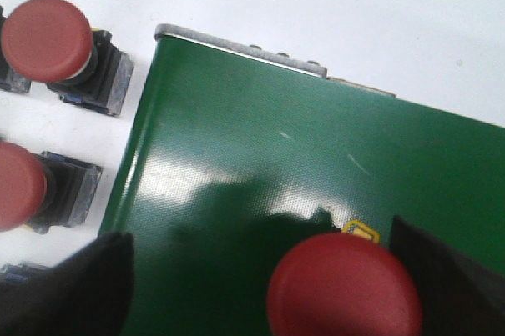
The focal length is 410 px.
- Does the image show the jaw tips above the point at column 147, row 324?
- Yes.
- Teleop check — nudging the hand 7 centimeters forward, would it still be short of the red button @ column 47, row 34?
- Yes.
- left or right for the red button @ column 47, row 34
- Left.
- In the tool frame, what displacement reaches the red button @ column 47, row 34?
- Left 9.0 centimeters, up 6.1 centimeters and forward 9.2 centimeters.
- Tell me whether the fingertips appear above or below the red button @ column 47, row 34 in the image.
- Below.
